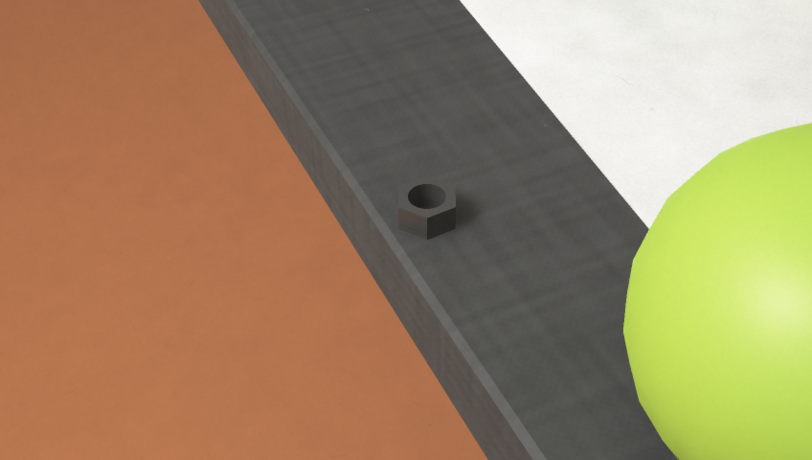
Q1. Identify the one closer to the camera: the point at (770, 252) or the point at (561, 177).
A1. The point at (770, 252) is closer.

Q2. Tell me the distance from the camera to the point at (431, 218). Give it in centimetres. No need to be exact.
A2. Roughly 28 cm from the viewpoint.

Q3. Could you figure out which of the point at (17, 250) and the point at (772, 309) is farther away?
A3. The more distant is the point at (17, 250).

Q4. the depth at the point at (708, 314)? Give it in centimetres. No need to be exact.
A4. That's 18 cm.

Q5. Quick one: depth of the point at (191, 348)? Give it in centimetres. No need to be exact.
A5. Roughly 140 cm from the viewpoint.

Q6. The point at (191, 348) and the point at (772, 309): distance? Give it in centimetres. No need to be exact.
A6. ~129 cm

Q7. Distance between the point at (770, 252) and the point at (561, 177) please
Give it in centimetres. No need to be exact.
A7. Looks like 13 cm.

